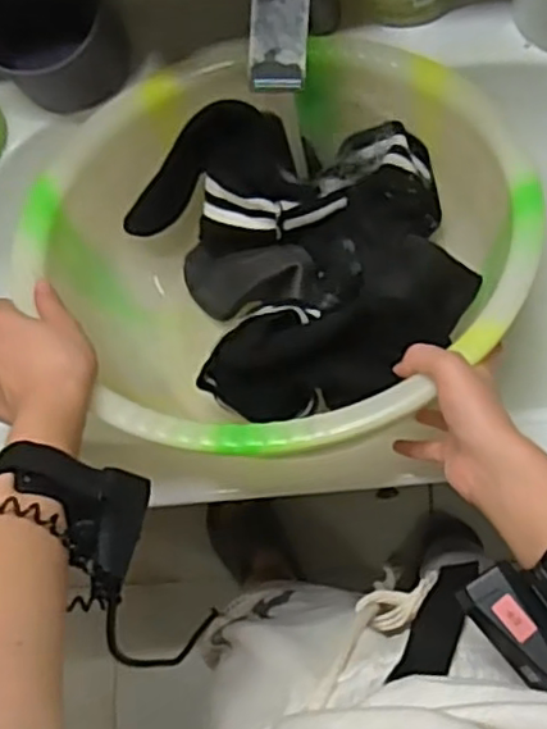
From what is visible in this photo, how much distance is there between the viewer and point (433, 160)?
678 mm

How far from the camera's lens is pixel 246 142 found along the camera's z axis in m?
0.650

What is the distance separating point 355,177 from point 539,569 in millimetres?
393

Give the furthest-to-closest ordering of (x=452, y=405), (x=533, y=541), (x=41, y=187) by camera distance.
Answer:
1. (x=41, y=187)
2. (x=452, y=405)
3. (x=533, y=541)

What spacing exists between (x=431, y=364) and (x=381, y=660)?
0.191 meters

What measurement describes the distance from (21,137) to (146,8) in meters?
0.158

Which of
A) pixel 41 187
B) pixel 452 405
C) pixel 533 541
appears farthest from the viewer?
pixel 41 187

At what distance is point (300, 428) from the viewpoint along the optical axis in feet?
1.624

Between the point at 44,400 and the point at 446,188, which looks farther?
the point at 446,188

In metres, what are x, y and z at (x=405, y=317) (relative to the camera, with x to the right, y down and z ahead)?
(0.097, -0.034, 0.562)

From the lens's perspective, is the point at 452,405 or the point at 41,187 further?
the point at 41,187

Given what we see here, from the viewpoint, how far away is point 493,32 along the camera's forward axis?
683 millimetres

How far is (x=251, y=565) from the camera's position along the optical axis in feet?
4.667

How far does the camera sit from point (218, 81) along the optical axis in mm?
694

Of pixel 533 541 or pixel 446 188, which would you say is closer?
pixel 533 541

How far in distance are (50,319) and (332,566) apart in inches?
37.92

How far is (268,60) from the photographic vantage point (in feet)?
1.823

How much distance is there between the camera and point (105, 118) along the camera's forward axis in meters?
0.688

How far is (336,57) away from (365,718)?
52.7 cm

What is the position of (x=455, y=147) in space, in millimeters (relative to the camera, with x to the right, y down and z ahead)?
(152, -178, 641)

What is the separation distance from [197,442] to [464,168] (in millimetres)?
325

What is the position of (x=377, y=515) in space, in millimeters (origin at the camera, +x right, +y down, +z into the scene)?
(194, 280, 1411)

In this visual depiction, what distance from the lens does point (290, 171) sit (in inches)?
26.26
